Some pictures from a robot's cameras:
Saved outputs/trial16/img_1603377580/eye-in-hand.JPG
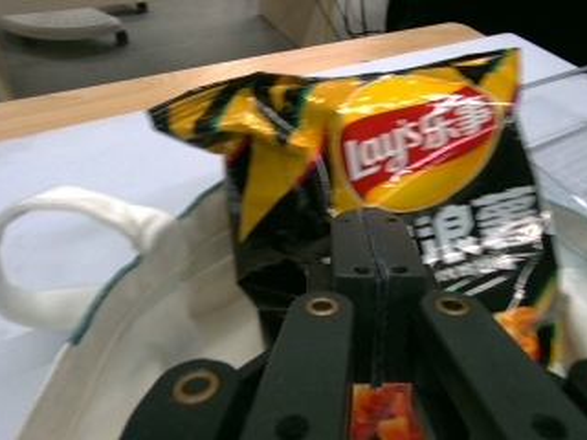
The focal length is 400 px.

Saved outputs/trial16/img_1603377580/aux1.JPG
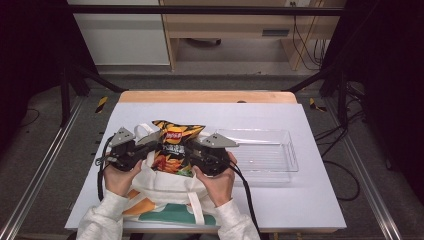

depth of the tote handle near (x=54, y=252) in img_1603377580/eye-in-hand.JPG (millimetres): 267
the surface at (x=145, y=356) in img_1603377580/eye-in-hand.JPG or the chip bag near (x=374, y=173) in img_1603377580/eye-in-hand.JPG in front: chip bag near (x=374, y=173) in img_1603377580/eye-in-hand.JPG
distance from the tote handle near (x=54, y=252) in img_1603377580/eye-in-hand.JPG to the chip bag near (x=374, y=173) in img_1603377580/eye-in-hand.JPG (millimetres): 226
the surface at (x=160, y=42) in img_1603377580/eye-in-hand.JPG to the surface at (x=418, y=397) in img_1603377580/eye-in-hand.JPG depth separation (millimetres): 1674
